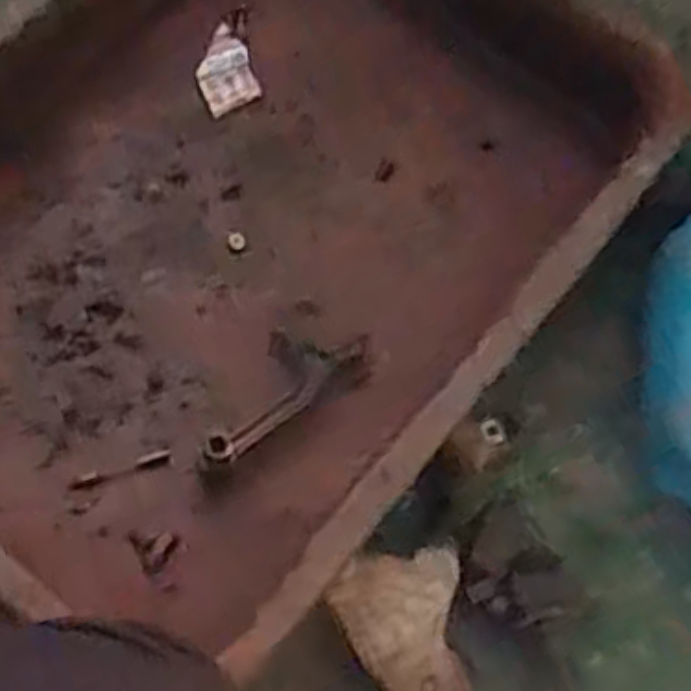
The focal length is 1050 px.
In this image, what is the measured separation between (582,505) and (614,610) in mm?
75

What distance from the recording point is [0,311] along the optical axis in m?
0.754

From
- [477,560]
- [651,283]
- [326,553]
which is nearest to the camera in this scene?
[326,553]

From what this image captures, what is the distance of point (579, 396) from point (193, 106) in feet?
1.244

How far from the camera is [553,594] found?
74.6 centimetres

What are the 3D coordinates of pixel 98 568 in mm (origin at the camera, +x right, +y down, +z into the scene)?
(-169, 153, 702)

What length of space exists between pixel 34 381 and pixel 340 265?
25.7 cm

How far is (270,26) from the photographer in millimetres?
893

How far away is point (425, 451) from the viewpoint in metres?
0.687

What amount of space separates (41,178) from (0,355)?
15.0cm

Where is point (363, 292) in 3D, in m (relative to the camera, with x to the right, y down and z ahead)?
(0.012, -0.041, 0.824)

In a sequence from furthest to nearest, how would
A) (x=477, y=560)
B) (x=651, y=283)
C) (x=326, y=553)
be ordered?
(x=651, y=283) → (x=477, y=560) → (x=326, y=553)

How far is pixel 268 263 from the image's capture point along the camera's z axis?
32.69 inches

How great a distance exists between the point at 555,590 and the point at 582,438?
11.6 cm

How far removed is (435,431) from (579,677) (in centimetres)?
20.2

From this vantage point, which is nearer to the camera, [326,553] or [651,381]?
[326,553]

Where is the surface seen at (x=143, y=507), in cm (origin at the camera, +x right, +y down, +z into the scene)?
(-14.3, 11.4, 73.0)

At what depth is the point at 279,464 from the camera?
2.452 ft

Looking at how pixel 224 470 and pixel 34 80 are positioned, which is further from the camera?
pixel 34 80

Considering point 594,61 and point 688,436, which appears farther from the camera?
point 594,61

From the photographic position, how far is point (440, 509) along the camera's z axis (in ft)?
2.415

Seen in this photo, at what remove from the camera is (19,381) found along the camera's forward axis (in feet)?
2.438

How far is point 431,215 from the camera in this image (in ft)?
2.822
